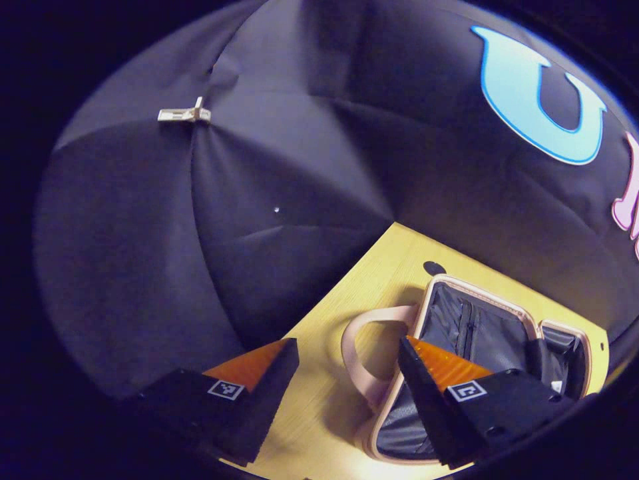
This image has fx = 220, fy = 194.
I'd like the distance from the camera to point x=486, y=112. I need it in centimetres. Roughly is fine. About 21 cm.
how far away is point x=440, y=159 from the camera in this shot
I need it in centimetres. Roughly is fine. About 34 cm.
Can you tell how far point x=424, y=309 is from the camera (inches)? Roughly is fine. About 9 in.
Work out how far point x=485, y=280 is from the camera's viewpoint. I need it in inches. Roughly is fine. About 15 in.
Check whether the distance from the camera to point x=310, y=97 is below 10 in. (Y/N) N.
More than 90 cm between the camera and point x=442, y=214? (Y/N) N.
